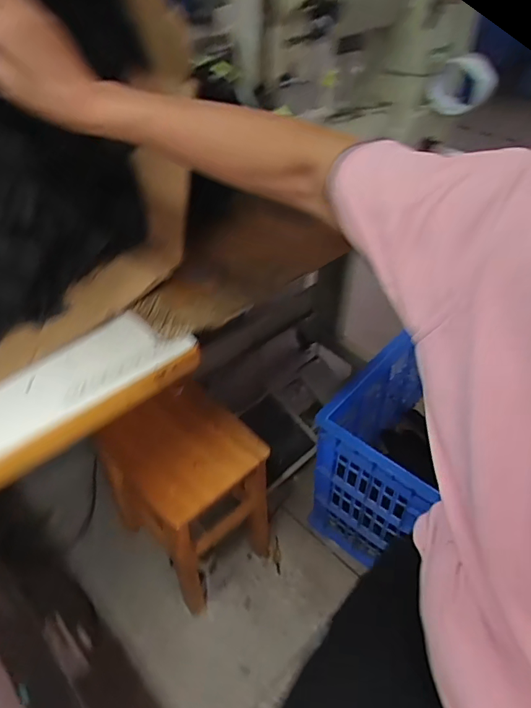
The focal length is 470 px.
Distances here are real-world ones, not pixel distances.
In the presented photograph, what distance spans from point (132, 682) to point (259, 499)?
1.416 feet

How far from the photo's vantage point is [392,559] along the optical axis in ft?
1.707

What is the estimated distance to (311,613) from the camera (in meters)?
1.046

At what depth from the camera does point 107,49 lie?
0.626m

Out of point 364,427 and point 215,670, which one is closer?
point 215,670

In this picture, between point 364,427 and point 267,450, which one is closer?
point 267,450

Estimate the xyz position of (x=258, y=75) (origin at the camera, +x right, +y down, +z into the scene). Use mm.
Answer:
(-11, -432, 734)

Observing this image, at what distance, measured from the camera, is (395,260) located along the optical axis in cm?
33.6

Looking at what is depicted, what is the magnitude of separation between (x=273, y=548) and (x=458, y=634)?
0.864 meters

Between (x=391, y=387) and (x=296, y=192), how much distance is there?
95.1 cm

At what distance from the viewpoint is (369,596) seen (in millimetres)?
508

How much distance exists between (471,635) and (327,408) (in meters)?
0.641

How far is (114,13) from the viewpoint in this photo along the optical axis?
54.9cm

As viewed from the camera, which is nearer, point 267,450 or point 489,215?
point 489,215

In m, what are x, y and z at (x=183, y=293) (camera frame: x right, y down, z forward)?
(-0.118, -0.087, 0.680)

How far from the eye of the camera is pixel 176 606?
1070 millimetres

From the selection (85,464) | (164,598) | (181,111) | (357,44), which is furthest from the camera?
(85,464)

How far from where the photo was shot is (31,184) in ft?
1.901

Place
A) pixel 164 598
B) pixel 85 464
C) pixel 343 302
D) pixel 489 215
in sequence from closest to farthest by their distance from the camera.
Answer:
1. pixel 489 215
2. pixel 164 598
3. pixel 85 464
4. pixel 343 302

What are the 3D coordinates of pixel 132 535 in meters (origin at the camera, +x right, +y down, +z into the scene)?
(-0.331, 0.451, 1.180)

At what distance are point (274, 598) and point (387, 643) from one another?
638 mm

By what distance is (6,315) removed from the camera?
592 mm

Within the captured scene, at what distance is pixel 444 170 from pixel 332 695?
19.10 inches
